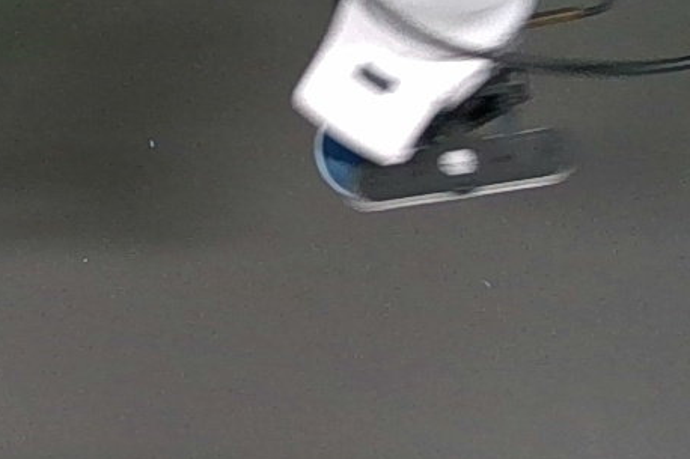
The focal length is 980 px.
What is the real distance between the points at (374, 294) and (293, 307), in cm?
9.1
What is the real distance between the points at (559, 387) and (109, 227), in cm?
51.8
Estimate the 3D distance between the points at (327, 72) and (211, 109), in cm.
65.7
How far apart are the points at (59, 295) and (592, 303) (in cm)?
58.3
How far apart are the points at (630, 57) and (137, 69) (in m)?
0.588
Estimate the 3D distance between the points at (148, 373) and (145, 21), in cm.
44.0
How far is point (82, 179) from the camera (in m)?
1.143
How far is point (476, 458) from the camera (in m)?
1.013
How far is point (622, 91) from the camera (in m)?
1.150
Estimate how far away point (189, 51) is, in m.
1.197
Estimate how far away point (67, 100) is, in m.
1.177
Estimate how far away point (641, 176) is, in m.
1.111
